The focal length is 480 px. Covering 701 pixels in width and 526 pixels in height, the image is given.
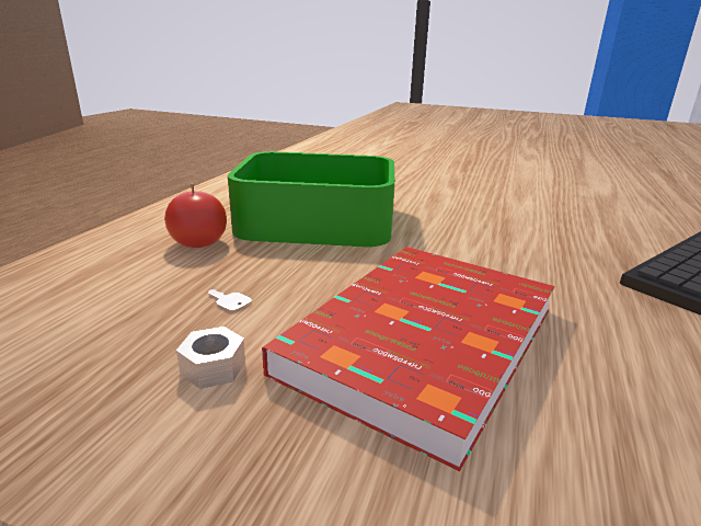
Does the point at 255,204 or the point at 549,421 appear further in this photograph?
the point at 255,204

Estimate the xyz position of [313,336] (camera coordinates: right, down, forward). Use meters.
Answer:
(-0.025, 0.051, 0.332)

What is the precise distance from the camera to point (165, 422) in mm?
289

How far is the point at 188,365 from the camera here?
316 millimetres

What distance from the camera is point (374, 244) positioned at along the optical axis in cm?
53.6

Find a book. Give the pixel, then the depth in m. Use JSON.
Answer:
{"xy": [415, 350], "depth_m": 0.321}

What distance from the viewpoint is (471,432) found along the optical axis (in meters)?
0.269

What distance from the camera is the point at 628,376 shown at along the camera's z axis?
1.117ft

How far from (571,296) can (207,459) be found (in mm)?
343

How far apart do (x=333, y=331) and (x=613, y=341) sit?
22.3 centimetres

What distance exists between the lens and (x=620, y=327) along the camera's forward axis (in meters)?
0.399

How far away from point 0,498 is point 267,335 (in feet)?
0.603

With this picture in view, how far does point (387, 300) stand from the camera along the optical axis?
1.246ft

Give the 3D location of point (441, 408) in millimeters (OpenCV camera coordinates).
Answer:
(51, 82, 272)

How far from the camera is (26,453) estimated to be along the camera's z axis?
0.266 m

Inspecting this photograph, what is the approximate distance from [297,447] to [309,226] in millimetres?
295

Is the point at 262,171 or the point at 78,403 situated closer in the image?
the point at 78,403

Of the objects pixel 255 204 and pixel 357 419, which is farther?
pixel 255 204

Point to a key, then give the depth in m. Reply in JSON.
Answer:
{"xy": [230, 300], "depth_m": 0.415}

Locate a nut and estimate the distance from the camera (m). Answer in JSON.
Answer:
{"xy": [214, 365], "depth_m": 0.313}

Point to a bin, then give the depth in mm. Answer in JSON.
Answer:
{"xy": [312, 202], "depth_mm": 518}
